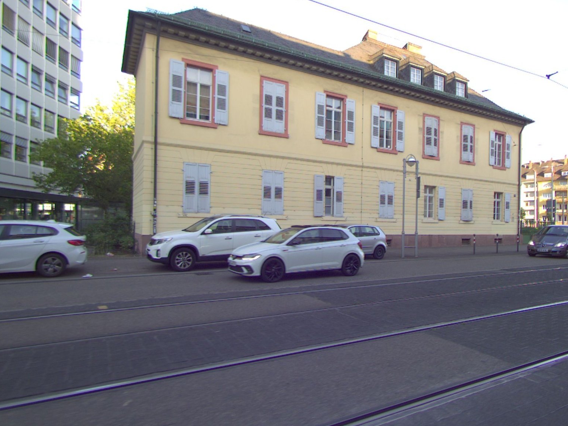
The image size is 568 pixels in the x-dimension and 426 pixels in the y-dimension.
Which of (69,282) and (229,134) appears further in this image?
(229,134)

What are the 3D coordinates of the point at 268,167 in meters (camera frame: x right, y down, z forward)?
(-0.70, -2.07, 17.30)

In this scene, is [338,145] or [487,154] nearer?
[338,145]

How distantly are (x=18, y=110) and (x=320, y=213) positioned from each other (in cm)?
3010

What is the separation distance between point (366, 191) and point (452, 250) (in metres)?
5.37

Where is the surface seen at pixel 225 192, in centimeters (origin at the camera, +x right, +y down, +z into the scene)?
(-258, -88, 1638)

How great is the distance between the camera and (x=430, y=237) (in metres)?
22.0

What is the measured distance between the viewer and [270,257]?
9612 mm

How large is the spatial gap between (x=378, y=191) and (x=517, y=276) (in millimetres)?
11472

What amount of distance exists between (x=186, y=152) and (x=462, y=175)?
17.7 metres

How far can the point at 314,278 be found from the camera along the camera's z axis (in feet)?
31.7

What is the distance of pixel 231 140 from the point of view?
1650 cm

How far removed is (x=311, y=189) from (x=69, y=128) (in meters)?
20.0

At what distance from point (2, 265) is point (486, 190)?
2596 cm

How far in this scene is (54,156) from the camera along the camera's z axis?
24.9 meters

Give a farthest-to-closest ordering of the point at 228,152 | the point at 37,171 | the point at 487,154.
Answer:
the point at 37,171 > the point at 487,154 > the point at 228,152

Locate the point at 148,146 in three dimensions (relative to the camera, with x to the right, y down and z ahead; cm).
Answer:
(-536, -255, 1510)

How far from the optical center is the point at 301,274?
33.7 ft

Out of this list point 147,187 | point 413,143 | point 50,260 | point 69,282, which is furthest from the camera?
point 413,143

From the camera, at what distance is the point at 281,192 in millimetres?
17604

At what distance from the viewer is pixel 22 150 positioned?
110 feet

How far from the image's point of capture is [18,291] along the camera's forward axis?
26.7 feet
